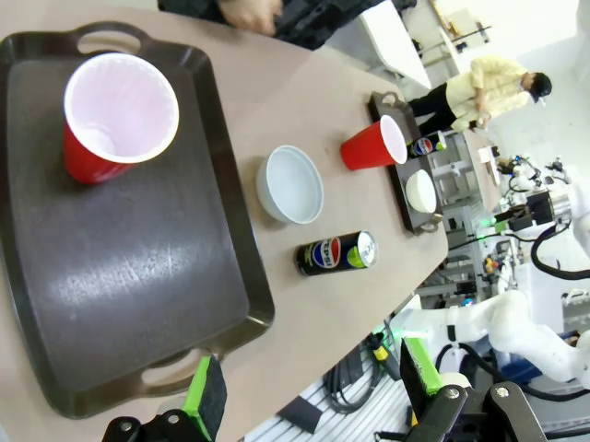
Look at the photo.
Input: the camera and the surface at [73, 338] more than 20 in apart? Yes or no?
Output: No
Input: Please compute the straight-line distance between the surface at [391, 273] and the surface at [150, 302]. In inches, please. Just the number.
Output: 21.7
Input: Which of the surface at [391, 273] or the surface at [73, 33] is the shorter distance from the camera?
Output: surface at [73, 33]
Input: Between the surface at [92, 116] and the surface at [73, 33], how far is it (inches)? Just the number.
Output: 5.0
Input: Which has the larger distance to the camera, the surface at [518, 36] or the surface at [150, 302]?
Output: surface at [518, 36]
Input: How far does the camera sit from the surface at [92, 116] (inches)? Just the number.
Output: 10.7
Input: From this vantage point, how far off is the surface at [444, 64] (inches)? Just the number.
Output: 116.4
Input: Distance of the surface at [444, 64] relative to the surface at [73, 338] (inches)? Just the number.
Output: 147.4
